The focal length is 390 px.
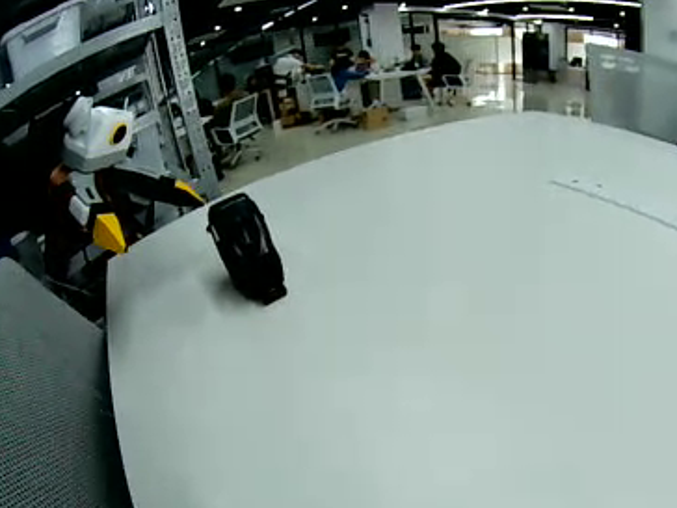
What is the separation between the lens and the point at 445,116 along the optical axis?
4.31m

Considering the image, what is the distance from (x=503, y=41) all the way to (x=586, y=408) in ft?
20.99

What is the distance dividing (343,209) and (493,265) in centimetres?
22.5

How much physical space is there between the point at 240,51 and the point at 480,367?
645.5 centimetres

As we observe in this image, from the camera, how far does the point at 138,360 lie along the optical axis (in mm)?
324

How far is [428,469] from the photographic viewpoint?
0.576ft

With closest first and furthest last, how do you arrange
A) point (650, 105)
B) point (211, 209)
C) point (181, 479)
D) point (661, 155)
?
1. point (181, 479)
2. point (211, 209)
3. point (661, 155)
4. point (650, 105)

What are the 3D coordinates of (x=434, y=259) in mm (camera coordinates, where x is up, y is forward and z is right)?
(-4, 352, 87)

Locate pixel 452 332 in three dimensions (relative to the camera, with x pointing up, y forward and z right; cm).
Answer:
(-5.4, 26.4, 8.0)

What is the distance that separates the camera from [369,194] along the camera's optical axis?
53.1 centimetres

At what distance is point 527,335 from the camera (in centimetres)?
24.4

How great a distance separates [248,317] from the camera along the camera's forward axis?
33.5cm

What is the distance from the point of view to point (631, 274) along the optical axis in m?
0.28

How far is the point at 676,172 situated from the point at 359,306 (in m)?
0.64

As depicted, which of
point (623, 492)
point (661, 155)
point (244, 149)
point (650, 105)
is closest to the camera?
point (623, 492)

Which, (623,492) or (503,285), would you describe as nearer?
(623,492)

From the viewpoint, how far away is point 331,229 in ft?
1.48

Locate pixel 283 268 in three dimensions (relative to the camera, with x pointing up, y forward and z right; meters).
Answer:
(-0.012, 0.357, -0.050)

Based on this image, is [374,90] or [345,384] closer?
[345,384]

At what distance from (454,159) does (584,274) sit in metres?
0.37

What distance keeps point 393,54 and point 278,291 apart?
6222 mm

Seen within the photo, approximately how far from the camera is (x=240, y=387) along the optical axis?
0.26 metres

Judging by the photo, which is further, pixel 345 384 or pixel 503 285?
pixel 503 285
